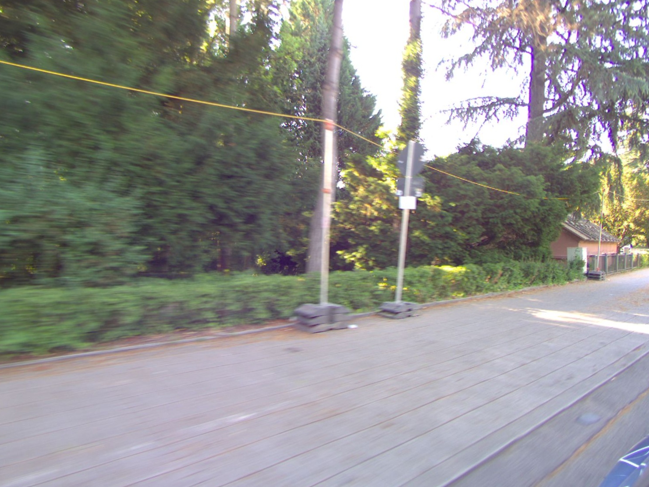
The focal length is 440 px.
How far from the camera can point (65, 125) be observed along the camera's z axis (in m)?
5.31

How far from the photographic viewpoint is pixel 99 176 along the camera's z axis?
5.61 metres

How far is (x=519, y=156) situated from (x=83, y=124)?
42.1 ft

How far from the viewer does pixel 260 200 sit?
29.1 feet

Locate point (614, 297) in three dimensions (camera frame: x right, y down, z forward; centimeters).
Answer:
(716, 130, 1155)

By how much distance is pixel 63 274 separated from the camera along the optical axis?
5.34 metres

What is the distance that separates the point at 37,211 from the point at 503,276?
36.4ft

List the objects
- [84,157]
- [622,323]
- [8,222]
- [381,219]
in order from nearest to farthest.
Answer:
[8,222] < [84,157] < [622,323] < [381,219]

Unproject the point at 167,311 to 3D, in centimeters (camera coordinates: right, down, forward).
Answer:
(-227, 95, 609)

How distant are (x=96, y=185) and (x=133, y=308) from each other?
1.79 metres

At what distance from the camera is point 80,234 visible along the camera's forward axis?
5.26 meters

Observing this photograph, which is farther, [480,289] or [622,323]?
[480,289]

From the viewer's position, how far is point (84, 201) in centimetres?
524

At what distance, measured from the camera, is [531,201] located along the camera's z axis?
38.6ft

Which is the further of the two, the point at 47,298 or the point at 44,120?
the point at 44,120

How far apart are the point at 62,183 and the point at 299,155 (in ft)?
22.2

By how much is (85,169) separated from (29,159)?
99 centimetres

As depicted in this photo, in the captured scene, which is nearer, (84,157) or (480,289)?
(84,157)

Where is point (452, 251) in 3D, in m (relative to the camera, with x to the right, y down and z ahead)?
(3.50, 0.22, 12.40)

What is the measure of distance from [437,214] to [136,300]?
842cm

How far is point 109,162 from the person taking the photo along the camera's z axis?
5.63 metres

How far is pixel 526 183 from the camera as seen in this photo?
474 inches

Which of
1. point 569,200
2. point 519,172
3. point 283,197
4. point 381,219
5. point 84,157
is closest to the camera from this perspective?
point 84,157
